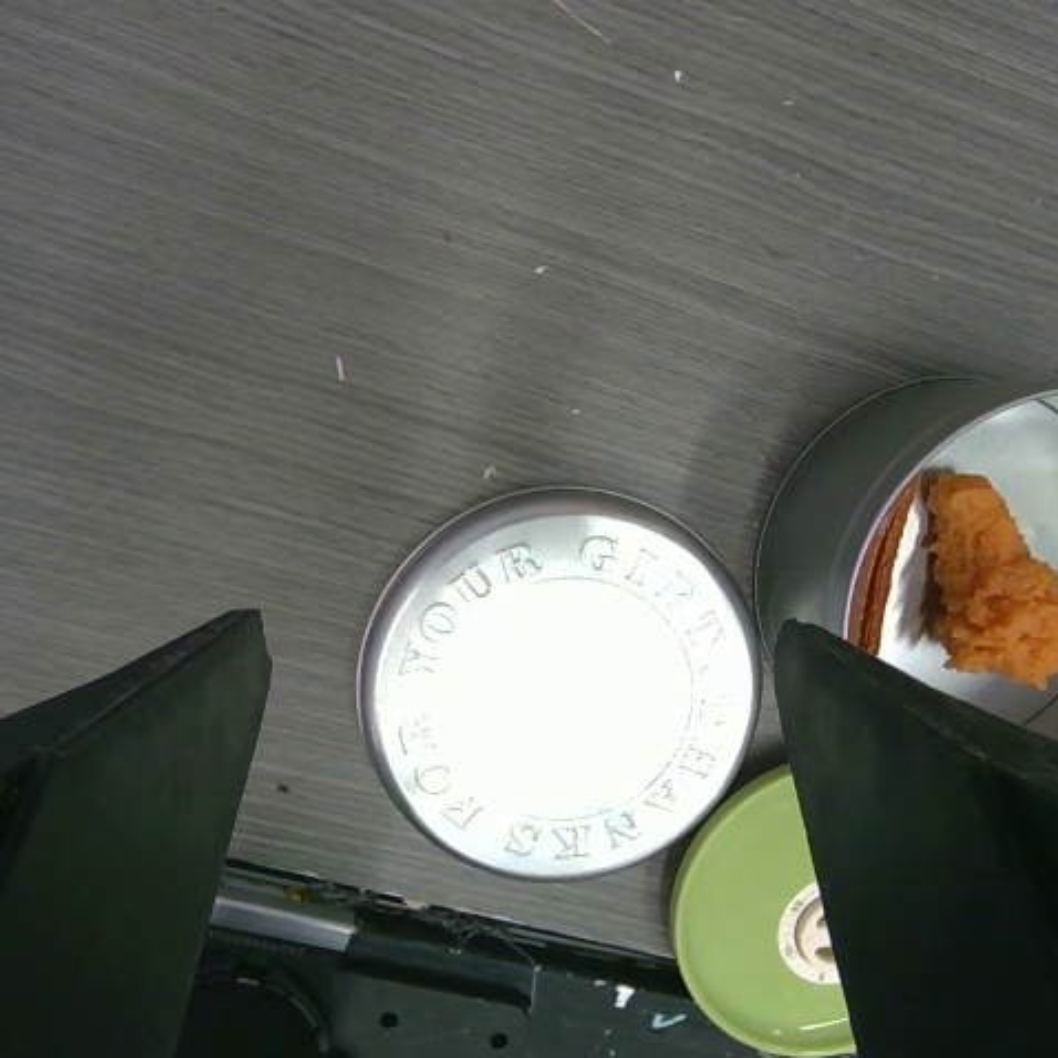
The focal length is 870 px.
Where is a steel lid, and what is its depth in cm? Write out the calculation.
Position in the image: (563, 665)
Edge pixels: (381, 772), (737, 593)
Size in the image = √((737 - 381)² + (772 - 593)²) = 398 px
True size ≈ 12.8 cm
Depth = focal length · true size / size in the image = 870 · 12.8 / 398 = 28.0 cm
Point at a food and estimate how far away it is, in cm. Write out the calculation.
Position in the image: (1010, 620)
Edge pixels: (1000, 493), (1009, 675)
Size in the image = √((1009 - 1000)² + (675 - 493)²) = 182 px
True size ≈ 5.8 cm
Depth = focal length · true size / size in the image = 870 · 5.8 / 182 = 27.7 cm
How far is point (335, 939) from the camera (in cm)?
29.6
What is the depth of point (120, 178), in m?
0.246
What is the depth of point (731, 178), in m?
0.270
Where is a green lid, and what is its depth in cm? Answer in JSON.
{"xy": [749, 928], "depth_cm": 30.4}
